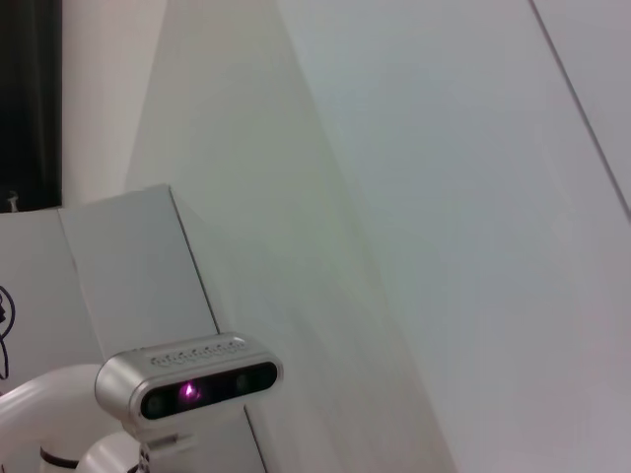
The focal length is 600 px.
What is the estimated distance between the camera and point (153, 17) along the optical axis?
4.328 feet

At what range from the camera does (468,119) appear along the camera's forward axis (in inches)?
21.96

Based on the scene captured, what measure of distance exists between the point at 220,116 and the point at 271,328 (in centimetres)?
41.3

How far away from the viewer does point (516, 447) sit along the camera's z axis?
60.1cm

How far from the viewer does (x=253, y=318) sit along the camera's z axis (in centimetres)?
119.5

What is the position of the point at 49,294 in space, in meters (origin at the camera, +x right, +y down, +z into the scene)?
(-0.561, 0.116, 1.242)

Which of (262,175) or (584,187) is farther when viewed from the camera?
(262,175)

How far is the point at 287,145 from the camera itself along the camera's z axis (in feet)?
3.074

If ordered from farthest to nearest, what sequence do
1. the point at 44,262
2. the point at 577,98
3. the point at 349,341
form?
the point at 44,262 → the point at 349,341 → the point at 577,98

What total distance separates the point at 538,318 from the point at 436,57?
0.263m

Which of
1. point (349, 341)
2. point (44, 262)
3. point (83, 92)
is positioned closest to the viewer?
point (349, 341)

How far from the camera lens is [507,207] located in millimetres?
543

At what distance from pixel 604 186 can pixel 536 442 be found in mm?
262

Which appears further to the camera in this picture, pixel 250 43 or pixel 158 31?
pixel 158 31

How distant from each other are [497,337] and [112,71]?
4.628 ft

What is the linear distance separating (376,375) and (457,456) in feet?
0.692

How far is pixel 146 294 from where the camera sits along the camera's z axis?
4.300 ft

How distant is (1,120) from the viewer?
2.528 meters

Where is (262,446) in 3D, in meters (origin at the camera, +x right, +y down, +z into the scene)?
(-0.127, 0.448, 1.286)

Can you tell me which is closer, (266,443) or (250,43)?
(250,43)

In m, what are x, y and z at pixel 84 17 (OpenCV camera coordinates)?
(-0.705, -0.656, 1.788)

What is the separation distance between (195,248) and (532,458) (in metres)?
0.946

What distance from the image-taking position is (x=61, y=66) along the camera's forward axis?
226.6cm
